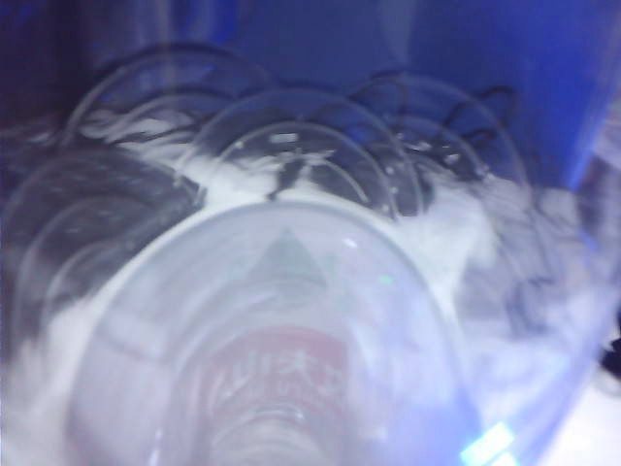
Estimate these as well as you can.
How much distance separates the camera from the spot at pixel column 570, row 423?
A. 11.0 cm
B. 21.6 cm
B. 21.6 cm
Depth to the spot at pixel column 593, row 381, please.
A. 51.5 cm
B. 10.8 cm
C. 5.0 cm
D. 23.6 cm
D. 23.6 cm
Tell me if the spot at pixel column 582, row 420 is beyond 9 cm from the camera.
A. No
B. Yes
B. Yes
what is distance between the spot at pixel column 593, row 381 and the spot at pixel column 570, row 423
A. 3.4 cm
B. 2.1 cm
A. 3.4 cm
